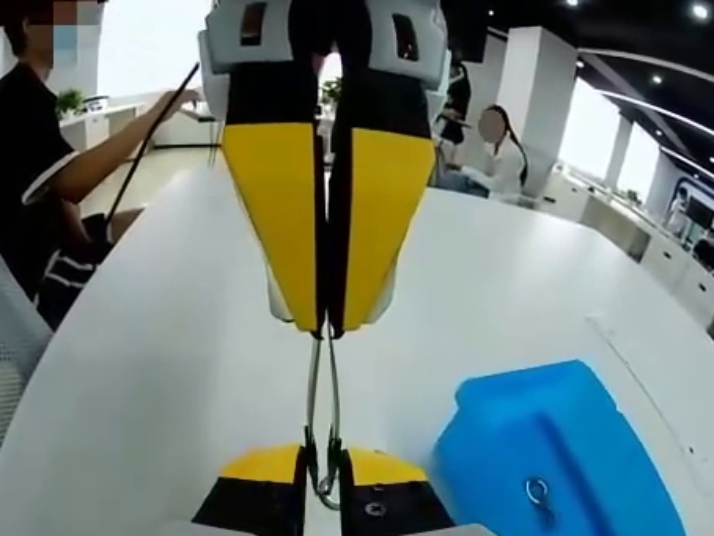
<question>How do the spot at x=165, y=216 and the spot at x=513, y=192 compare, which is closer to the camera? Format: JSON</question>
<answer>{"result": "spot at x=165, y=216"}</answer>
<question>How do the spot at x=178, y=49 and the spot at x=420, y=426 compare, which is closer to the camera? Format: JSON</question>
<answer>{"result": "spot at x=420, y=426"}</answer>
<question>How do the spot at x=231, y=208 and the spot at x=500, y=453 compare, which is closer to the camera? Format: JSON</question>
<answer>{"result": "spot at x=500, y=453"}</answer>
<question>What's the depth of the spot at x=272, y=373 in this frame in inches? Format: JSON</question>
<answer>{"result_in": 8.1}</answer>
